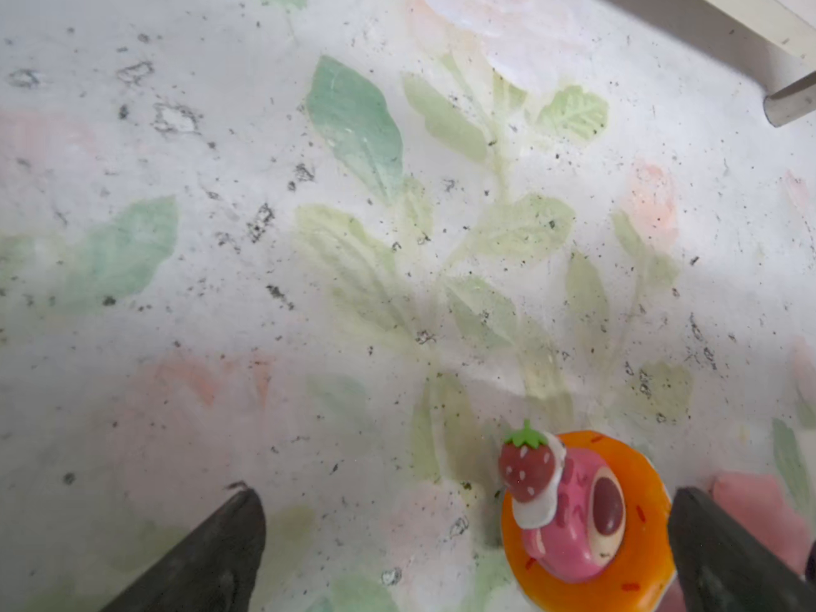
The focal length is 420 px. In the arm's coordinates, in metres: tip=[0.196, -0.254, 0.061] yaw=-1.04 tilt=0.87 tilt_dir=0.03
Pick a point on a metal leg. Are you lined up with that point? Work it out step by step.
Metal leg: pixel (795, 101)
Spot straight below the gripper: (389, 483)
Gap right in the image: about 0.286 m
Gap up in the image: about 0.219 m
Image right, in the arm's axes = (cos(yaw), sin(yaw)) = (cos(-1.04), sin(-1.04)) = (0.506, -0.862)
Image up, in the arm's axes = (-sin(yaw), cos(yaw)) = (0.862, 0.506)
Move = gap right * image right + gap up * image up = 0.286 * (0.506, -0.862) + 0.219 * (0.862, 0.506) = (0.333, -0.136) m
New position = tip + move = (0.196, -0.254) + (0.333, -0.136) = (0.529, -0.390) m
Distance to move = sqrt(0.333^2 + (-0.136)^2) = 0.360 m
Lined up (within 0.02 m)? 0.360 >= 0.02, so no
